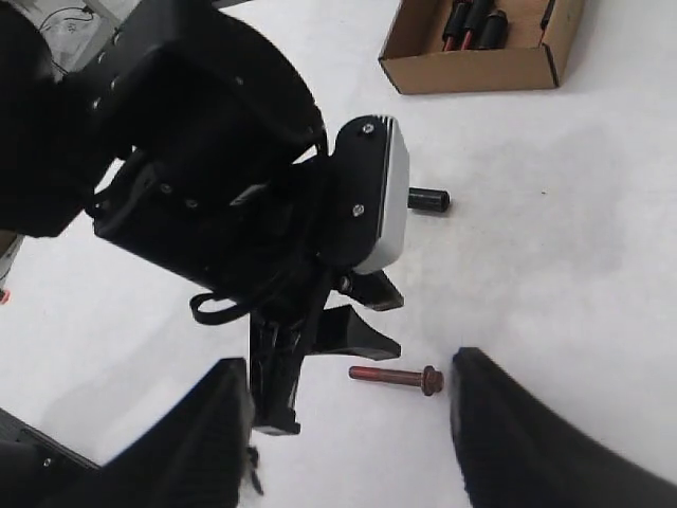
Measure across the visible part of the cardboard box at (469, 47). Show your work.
Actual span ≈ 15.7 cm
Edges: (383, 47), (570, 47)
Apparent span = 570 - 383 = 187 px
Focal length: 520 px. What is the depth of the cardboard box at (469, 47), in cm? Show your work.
Distance = focal length · actual span / apparent span = 520 · 15.7 / 187 = 43.7 cm
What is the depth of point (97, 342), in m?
0.580
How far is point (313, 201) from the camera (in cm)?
22.0
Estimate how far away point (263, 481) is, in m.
0.404
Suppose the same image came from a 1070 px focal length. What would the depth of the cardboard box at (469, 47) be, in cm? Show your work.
Distance = focal length · actual span / apparent span = 1070 · 15.7 / 187 = 89.8 cm
